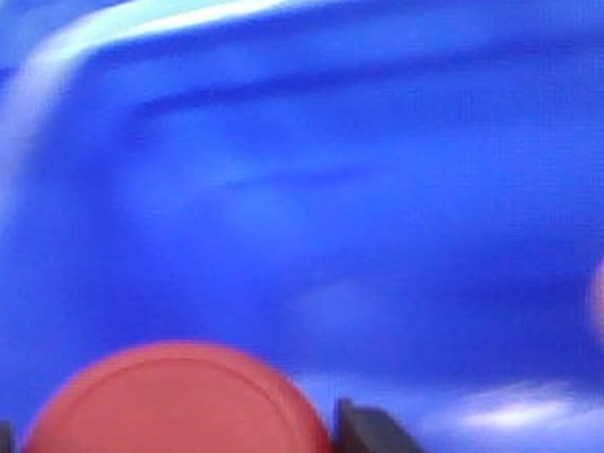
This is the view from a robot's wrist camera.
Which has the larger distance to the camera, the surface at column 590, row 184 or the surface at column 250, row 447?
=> The surface at column 590, row 184.
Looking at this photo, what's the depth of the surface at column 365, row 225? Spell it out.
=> Thirty-six centimetres.
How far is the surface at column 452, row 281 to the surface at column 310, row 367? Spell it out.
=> Six centimetres.
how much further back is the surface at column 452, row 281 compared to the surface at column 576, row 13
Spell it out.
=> Fourteen centimetres.
